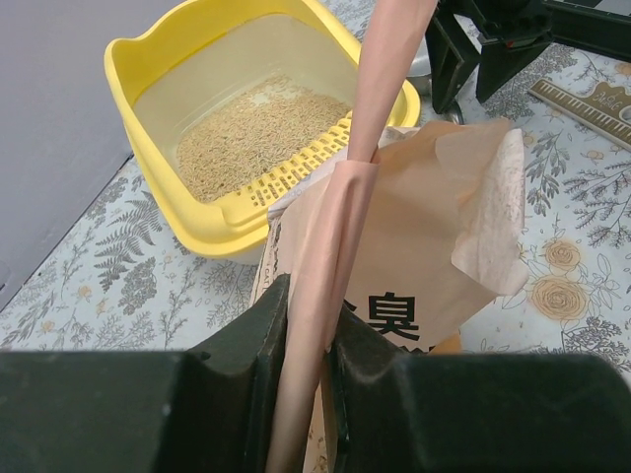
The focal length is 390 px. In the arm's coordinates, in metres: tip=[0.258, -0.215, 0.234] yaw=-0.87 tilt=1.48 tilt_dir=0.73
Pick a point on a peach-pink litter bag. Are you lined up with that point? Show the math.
Peach-pink litter bag: at (434, 236)
Spot straight below the gripper: (381, 402)
Offset right in the picture ≈ 0.052 m
Offset up in the picture ≈ 0.018 m
Picture right, in the arm's axes = (cos(yaw), sin(yaw)) = (cos(-0.87), sin(-0.87)) = (0.645, -0.764)
Picture up, in the arm's axes = (-sin(yaw), cos(yaw)) = (0.764, 0.645)
Move = offset right * picture right + offset up * picture up = 0.052 * (0.645, -0.764) + 0.018 * (0.764, 0.645) = (0.047, -0.028) m
New position = tip + move = (0.258, -0.215) + (0.047, -0.028) = (0.305, -0.243) m
Length of the move = sqrt(0.047^2 + (-0.028)^2) = 0.055 m
Lined up (within 0.02 m)? 0.055 >= 0.02, so no
